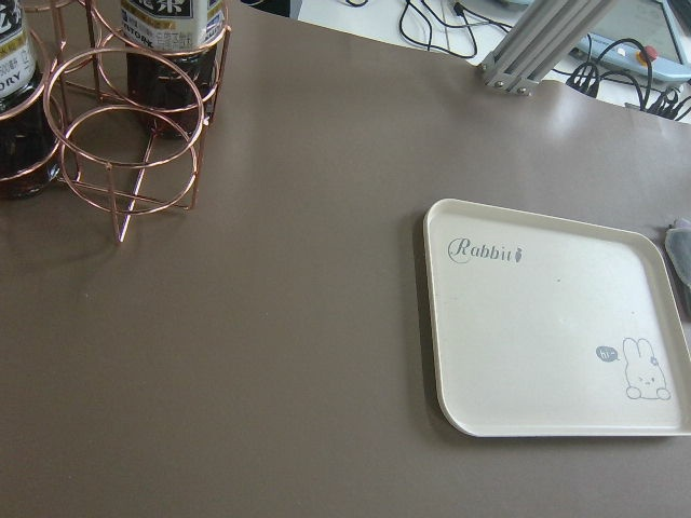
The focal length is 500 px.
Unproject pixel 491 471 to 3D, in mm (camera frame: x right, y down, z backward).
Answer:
(120, 172, -413)

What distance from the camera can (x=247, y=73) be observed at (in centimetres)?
47.4

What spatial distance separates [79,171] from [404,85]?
0.333 m

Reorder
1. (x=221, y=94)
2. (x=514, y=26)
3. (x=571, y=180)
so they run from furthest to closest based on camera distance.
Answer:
1. (x=571, y=180)
2. (x=514, y=26)
3. (x=221, y=94)

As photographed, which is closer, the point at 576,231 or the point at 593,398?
the point at 593,398

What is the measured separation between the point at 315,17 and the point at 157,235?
0.438 metres

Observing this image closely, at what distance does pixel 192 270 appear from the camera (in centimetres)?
38.8

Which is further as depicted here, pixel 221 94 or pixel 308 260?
pixel 221 94

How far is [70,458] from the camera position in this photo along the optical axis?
0.316 m

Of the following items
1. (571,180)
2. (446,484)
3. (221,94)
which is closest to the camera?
(446,484)

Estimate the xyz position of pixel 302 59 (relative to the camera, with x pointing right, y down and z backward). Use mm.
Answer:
(-43, -203, -505)

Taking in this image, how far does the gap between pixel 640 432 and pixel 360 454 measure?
28.4 cm

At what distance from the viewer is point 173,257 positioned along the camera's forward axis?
0.386 metres

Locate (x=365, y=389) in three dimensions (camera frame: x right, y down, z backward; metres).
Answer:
(0.016, 0.102, -0.401)

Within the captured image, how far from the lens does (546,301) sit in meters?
0.500

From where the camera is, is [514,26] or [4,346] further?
[514,26]

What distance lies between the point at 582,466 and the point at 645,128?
467 mm

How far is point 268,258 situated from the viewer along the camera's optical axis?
41.3 cm

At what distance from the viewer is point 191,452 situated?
0.341 m

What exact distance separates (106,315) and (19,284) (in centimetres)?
5.9

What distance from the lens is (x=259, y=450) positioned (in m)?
0.357

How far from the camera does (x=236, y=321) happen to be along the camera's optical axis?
0.385 m

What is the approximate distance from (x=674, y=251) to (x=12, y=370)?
2.179 ft
